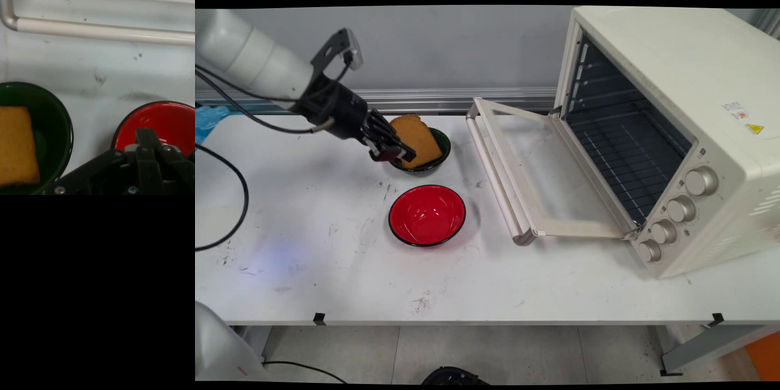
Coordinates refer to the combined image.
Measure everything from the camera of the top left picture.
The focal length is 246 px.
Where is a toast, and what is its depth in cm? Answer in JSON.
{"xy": [2, 145], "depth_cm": 31.2}
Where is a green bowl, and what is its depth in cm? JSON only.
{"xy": [57, 121], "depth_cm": 33.8}
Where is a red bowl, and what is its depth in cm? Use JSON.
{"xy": [177, 123], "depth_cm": 35.1}
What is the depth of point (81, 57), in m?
0.426
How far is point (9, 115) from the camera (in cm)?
33.5
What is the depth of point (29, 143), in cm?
33.1
